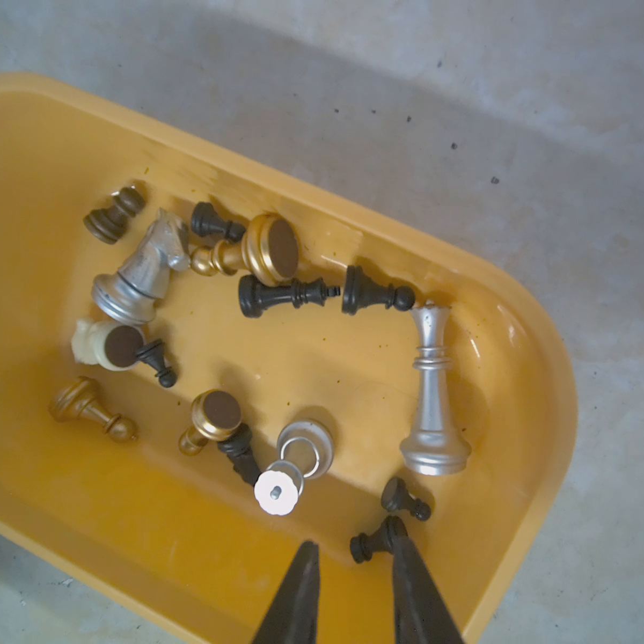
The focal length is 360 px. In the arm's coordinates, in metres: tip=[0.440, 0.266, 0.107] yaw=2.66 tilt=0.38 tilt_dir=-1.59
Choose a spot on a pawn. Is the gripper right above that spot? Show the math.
Pawn: pixel (361, 293)
Spot straight below the gripper: (391, 422)
Offset right in the image: about -0.013 m
Offset up in the image: about 0.060 m
Image right, in the arm's axes = (cos(yaw), sin(yaw)) = (cos(2.66), sin(2.66)) = (-0.886, 0.463)
Image up, in the arm's axes = (-sin(yaw), cos(yaw)) = (-0.463, -0.886)
Move = offset right * image right + offset up * image up = -0.013 * (-0.886, 0.463) + 0.060 * (-0.463, -0.886) = (-0.016, -0.059) m
Target = tip + move = (0.440, 0.266) + (-0.016, -0.059) = (0.424, 0.207) m
Distance to move = sqrt((-0.016)^2 + (-0.059)^2) = 0.061 m
Lined up (within 0.02 m)? 0.061 >= 0.02, so no
